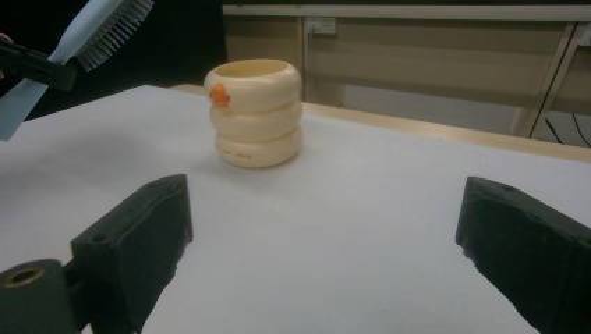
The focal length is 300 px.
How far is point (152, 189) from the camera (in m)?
0.078
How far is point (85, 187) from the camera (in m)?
0.317
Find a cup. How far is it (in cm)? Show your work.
Position in the image: (255, 112)
Edge pixels: (211, 114), (301, 114)
Apparent size = 301 − 211 = 90 px
True size ≈ 9.6 cm
Distance from the camera = focal length × true size / apparent size = 300 × 9.6 / 90 = 32.0 cm
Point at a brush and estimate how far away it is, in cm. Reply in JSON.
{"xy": [84, 35], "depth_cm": 29.2}
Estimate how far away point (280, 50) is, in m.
1.825
